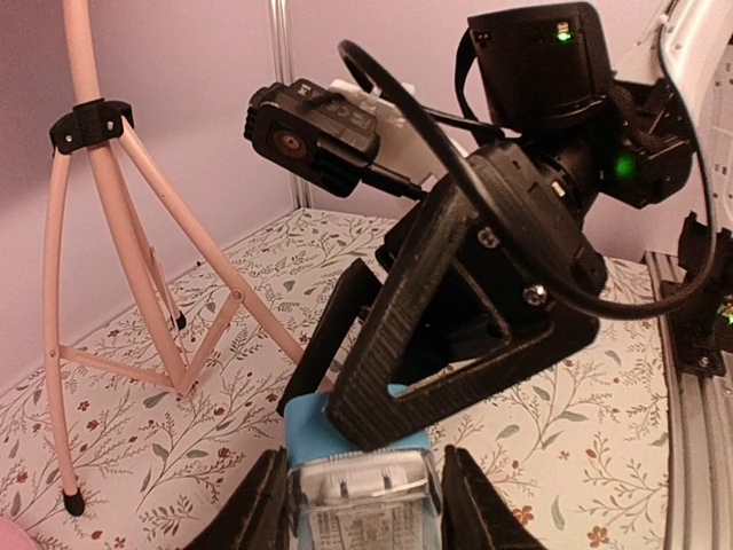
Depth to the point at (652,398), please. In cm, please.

Approx. 30.5 cm

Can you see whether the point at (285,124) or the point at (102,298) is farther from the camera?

The point at (102,298)

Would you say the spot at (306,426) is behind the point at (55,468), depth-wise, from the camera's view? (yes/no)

No

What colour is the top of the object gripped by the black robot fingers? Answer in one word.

Blue

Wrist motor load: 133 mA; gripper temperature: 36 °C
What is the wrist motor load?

133 mA

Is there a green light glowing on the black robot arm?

Yes, a green light is glowing on the arm.

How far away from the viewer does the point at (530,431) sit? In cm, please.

Approx. 30.5 cm

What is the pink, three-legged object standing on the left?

It is a tripod.

